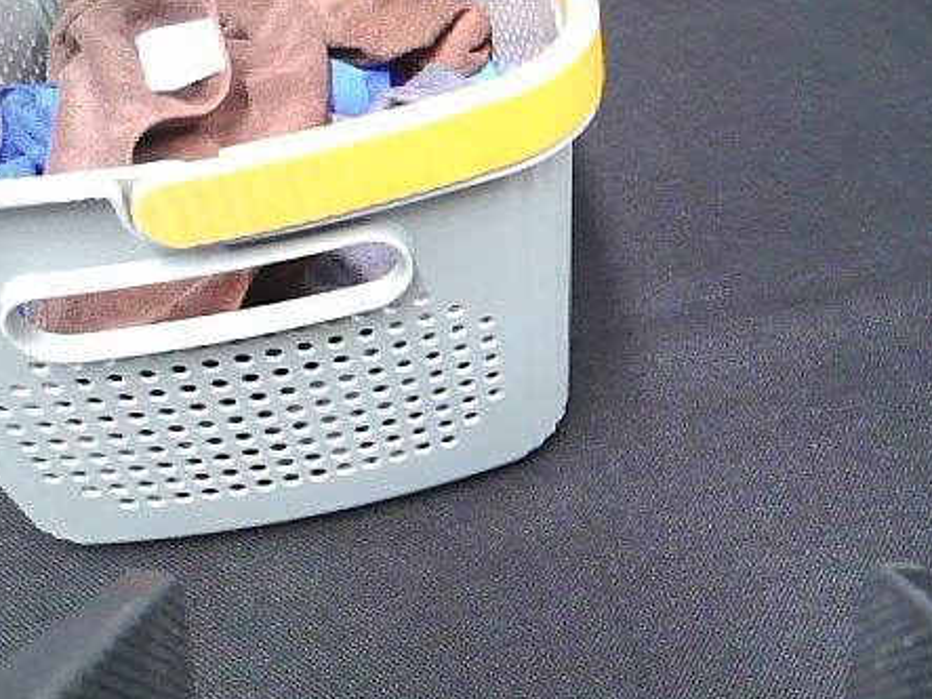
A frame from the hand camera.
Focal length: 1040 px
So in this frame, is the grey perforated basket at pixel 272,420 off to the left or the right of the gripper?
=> Left
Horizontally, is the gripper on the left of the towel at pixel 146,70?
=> Nope
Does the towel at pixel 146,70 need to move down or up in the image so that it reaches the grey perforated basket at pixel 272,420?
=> Down
